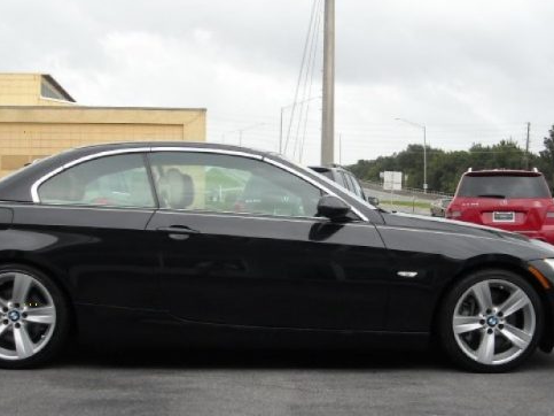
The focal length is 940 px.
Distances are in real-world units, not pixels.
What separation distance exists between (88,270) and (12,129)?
1393 inches

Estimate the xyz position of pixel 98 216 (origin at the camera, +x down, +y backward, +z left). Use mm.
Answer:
(54, -5917, 1136)

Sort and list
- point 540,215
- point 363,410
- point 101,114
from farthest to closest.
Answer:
point 101,114 → point 540,215 → point 363,410

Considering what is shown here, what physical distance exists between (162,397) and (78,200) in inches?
61.2

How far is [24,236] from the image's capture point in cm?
585

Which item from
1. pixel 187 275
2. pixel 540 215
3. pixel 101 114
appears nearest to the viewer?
pixel 187 275

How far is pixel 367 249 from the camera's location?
5889 millimetres

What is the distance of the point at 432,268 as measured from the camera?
591 cm

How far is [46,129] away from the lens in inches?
1548

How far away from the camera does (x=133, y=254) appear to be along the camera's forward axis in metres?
5.82

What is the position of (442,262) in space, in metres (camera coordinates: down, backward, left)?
(0.34, -5.92, -1.04)

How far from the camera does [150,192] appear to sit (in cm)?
604

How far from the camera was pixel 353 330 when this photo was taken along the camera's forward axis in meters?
5.84

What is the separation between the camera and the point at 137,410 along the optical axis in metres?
4.83

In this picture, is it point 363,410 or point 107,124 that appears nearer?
point 363,410

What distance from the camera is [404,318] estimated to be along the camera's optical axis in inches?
232

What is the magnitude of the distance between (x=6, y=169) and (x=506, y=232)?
35841mm

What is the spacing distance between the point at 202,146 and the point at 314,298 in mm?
1258

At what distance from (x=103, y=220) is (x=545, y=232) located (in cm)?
942

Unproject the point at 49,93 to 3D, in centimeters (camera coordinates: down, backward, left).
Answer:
(-668, -5481, 1331)

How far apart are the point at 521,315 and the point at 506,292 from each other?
0.18m

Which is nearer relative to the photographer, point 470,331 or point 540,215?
point 470,331
